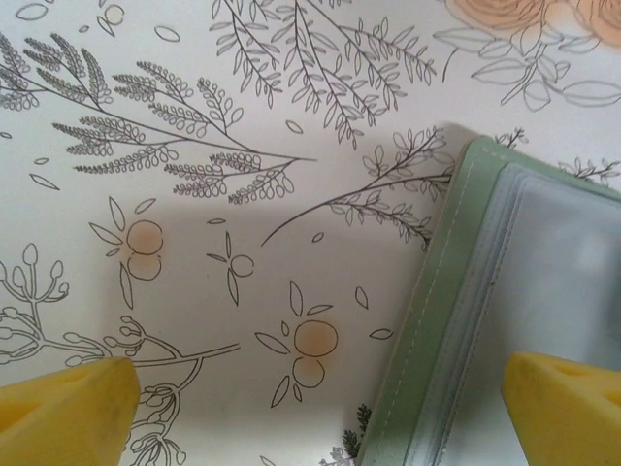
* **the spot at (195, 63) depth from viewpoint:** 4.5 inches.
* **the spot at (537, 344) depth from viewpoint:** 4.2 inches.
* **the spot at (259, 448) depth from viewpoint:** 4.3 inches.
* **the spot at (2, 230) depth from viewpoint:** 4.2 inches.
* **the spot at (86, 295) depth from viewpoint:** 4.3 inches.
